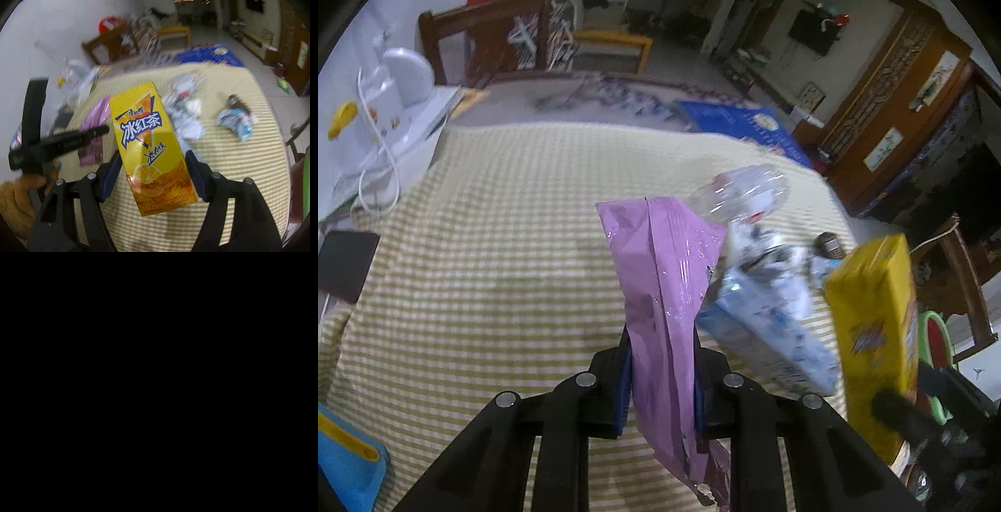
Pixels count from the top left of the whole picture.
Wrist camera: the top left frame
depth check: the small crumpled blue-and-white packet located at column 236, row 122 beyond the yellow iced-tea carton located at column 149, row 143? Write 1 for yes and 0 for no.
1
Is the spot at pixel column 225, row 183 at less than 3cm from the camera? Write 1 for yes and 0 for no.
0
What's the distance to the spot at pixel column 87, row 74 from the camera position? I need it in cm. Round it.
About 51cm from the camera.
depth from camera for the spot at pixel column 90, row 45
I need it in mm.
It's 631mm away.
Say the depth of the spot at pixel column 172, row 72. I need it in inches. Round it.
The camera is 16in from the spot at pixel column 172, row 72.
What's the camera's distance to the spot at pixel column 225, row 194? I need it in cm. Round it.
6cm or so.
